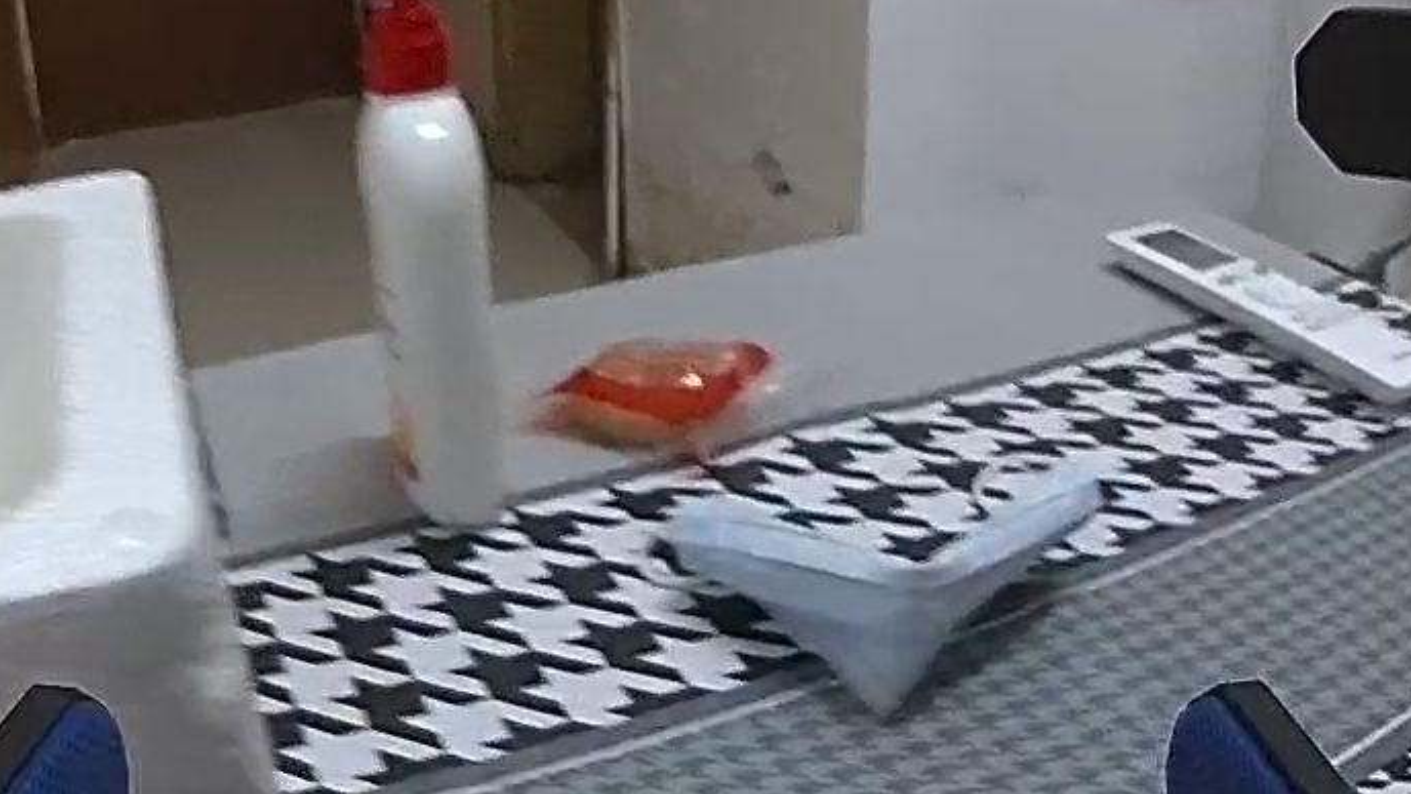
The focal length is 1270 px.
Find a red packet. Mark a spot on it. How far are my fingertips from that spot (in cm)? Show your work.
Where the fingertips would meet: pixel (641, 651), depth ≈ 13.1 cm
Red packet: pixel (657, 390), depth ≈ 47.3 cm
Ahead = object depth − fingertip depth = 47.3 − 13.1 = 34.2 cm
Right of the fingertips ≈ 0.5 cm
Down from the fingertips ≈ -0.9 cm
Distance = √(ahead² + right² + down²) = √(34.2² + 0.5² + (-0.9)²) = 34.2 cm
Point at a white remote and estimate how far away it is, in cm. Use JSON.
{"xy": [1282, 304], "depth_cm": 52.9}
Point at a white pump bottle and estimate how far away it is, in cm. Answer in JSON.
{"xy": [431, 294], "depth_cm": 39.3}
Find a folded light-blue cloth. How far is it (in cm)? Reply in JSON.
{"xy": [893, 571], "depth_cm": 32.6}
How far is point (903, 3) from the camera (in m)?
1.483
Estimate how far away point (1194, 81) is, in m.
1.712
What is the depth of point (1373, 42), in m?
0.120
